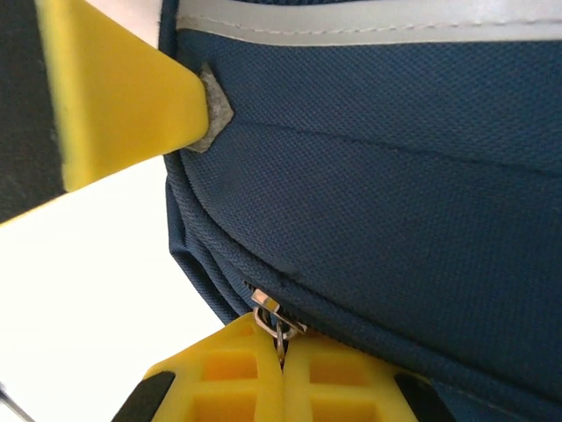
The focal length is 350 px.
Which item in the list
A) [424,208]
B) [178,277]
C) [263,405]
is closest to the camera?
[263,405]

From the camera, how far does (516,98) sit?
66 millimetres

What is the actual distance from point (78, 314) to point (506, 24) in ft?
0.917

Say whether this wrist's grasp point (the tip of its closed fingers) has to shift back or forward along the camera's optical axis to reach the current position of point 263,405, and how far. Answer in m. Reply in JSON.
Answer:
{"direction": "back", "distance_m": 0.039}

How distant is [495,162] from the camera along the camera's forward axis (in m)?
0.068

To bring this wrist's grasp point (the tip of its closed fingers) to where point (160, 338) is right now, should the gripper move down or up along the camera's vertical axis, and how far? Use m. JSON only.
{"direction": "down", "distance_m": 0.050}

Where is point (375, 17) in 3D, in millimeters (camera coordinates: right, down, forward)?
(22, -44, 79)

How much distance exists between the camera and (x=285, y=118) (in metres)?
0.091

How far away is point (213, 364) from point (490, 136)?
0.236ft

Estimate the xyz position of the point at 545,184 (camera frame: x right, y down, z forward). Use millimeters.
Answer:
(51, -5, 65)

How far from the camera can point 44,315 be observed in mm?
253

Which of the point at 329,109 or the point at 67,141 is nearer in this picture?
the point at 67,141

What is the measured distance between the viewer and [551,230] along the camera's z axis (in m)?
0.064

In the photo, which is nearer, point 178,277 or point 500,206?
point 500,206

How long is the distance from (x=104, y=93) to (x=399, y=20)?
0.064 meters

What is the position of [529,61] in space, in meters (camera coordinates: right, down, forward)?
(0.047, -0.028, 0.064)

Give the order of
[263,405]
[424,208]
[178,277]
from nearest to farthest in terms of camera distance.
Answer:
1. [263,405]
2. [424,208]
3. [178,277]

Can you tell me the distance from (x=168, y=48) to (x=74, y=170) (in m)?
0.056

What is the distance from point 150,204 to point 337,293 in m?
0.168

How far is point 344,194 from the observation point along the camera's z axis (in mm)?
83

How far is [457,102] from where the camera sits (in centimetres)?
7.1

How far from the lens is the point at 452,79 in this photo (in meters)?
0.071

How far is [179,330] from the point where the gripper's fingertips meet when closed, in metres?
0.149

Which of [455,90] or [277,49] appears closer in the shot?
[455,90]

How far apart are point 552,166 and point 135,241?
0.217m

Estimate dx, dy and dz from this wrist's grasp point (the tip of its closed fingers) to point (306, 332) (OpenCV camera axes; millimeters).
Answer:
(5, -6, -15)

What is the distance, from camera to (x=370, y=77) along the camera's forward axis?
8.0 cm
